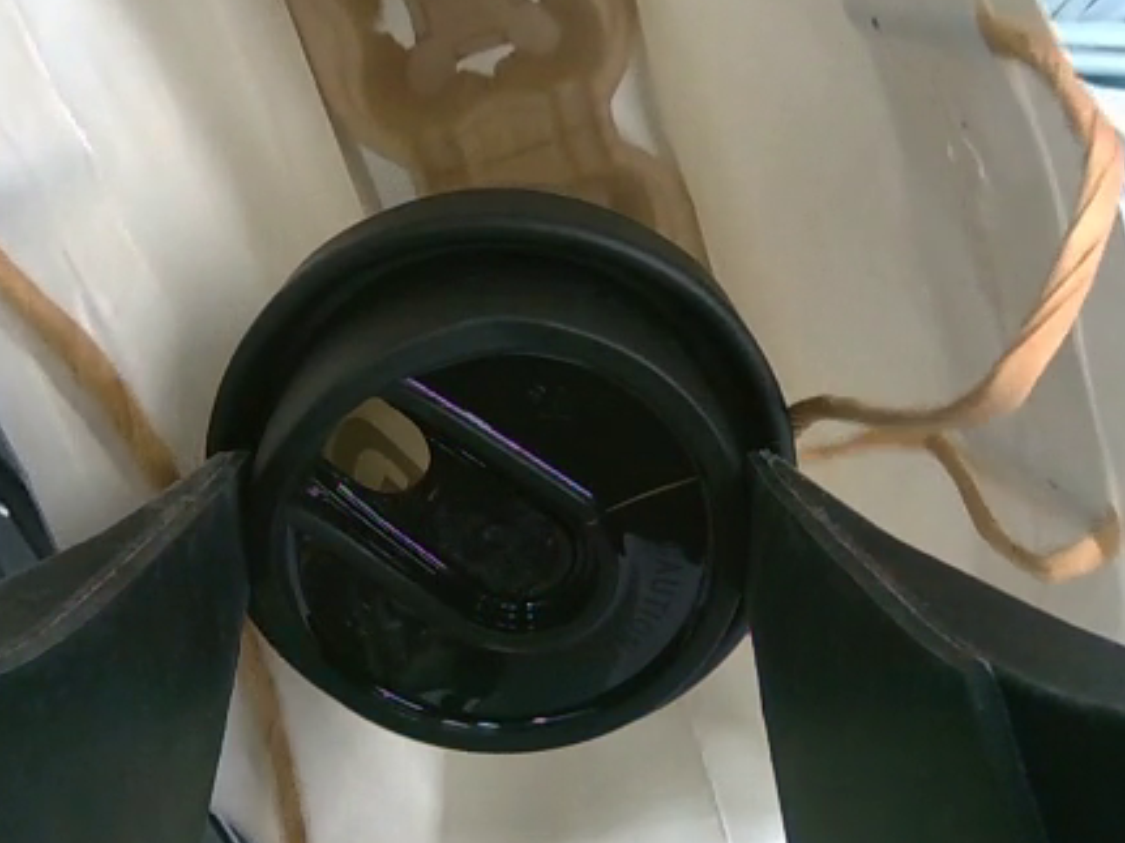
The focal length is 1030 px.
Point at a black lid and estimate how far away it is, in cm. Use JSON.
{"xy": [510, 361], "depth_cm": 13.3}
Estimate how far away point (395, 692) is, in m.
0.150
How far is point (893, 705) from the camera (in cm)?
8.4
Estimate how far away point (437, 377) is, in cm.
13.4
